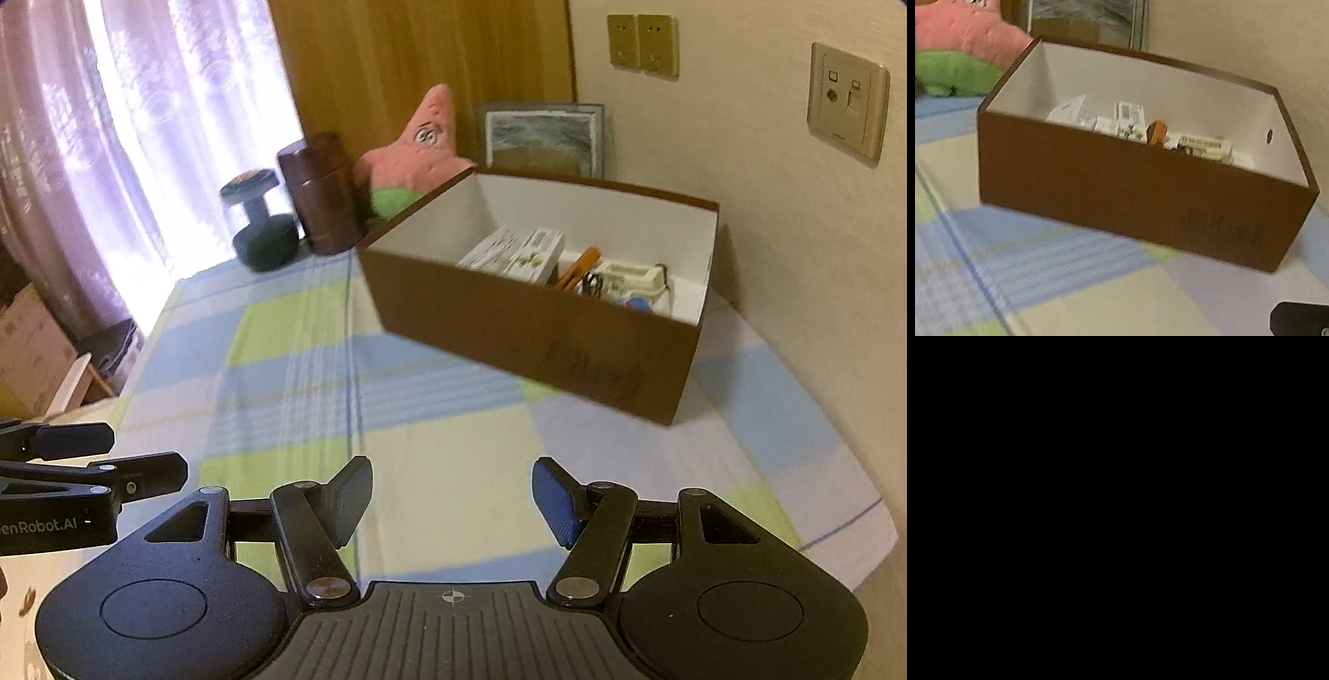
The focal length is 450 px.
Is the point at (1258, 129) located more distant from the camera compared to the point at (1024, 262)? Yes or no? yes
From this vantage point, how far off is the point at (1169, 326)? 0.390 m
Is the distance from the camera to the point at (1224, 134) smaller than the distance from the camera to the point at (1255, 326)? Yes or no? no
